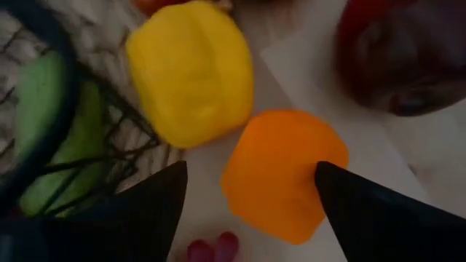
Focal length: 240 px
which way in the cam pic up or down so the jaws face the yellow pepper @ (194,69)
up
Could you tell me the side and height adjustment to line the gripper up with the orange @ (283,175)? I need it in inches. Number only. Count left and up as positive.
(-0.5, -0.1)
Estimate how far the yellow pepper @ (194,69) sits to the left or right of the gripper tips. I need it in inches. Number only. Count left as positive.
1.2
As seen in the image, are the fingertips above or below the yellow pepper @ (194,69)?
below
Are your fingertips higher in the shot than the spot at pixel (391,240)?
yes
